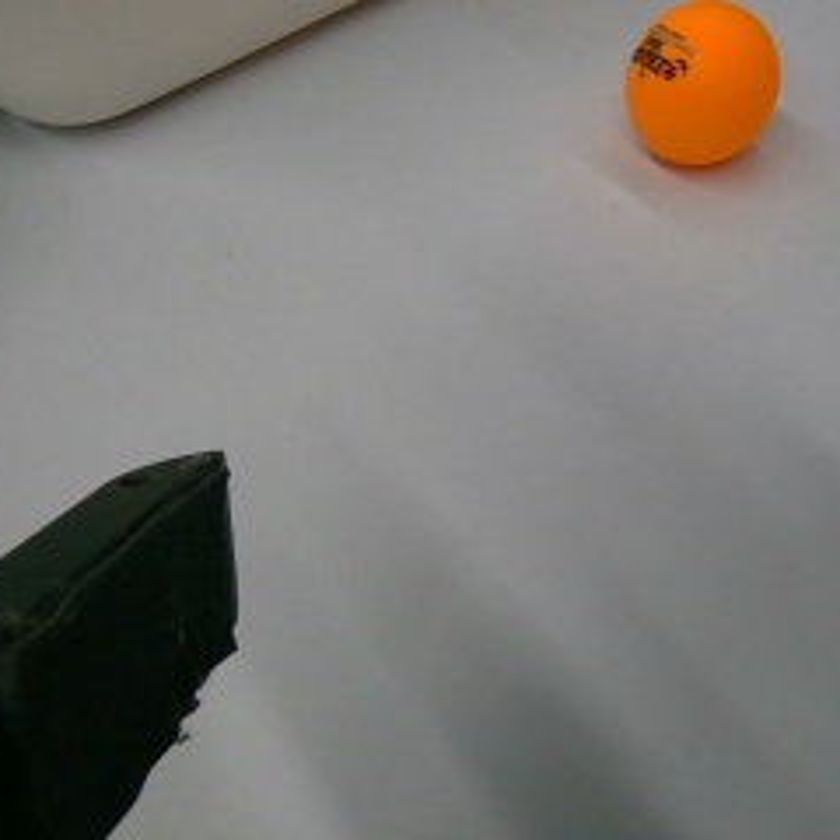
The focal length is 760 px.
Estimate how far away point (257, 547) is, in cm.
16.0
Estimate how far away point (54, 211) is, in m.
0.222
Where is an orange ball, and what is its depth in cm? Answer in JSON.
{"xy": [705, 61], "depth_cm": 18.4}
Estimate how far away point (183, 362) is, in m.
0.188
